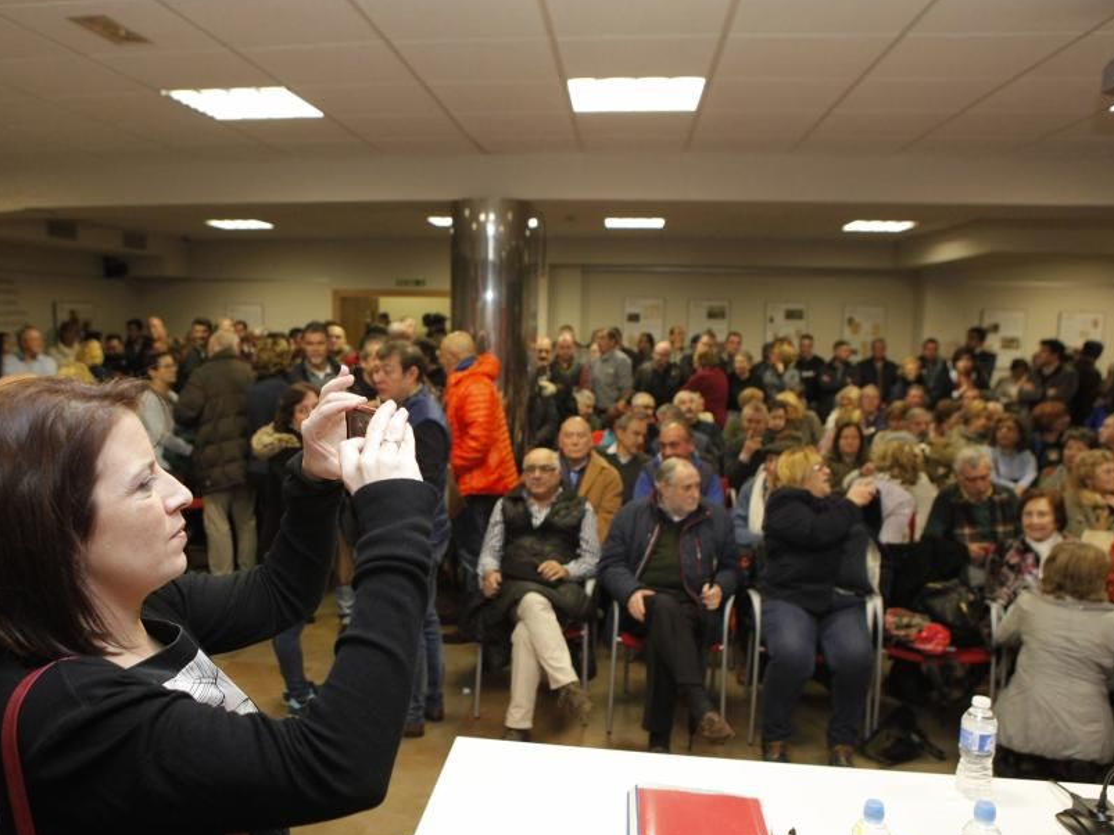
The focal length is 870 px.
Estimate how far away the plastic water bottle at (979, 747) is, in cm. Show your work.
Endpoints: (982, 695), (971, 800)
Actual size ≈ 21.2 cm
Size in pixels = sqrt((982 - 971)^2 + (800 - 695)^2) = 106 px
Depth = focal length * actual size / size in pixels = 870 * 21.2 / 106 = 174.0 cm
